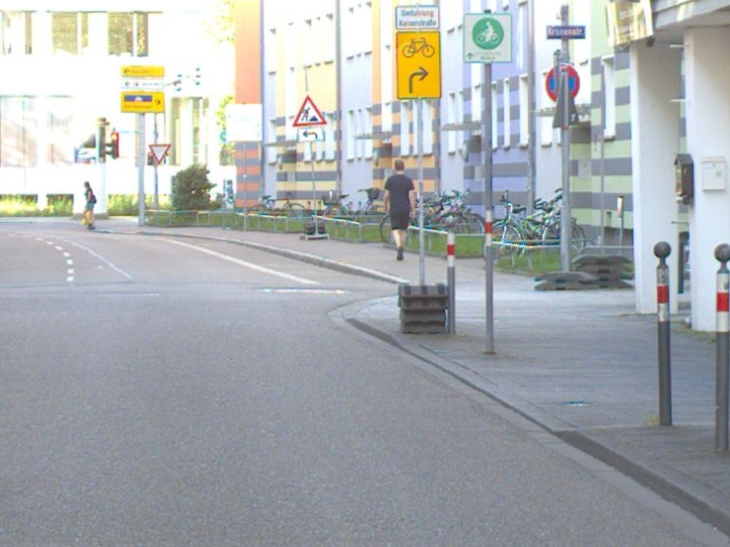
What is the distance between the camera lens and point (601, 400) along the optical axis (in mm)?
24181

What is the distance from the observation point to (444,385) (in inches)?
1026

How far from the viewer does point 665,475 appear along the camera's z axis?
57.9 feet

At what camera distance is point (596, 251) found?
2195 inches

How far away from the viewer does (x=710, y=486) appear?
1695cm

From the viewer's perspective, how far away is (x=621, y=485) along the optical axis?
1778 cm

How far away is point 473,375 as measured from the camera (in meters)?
27.3

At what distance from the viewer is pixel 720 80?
33.5 m
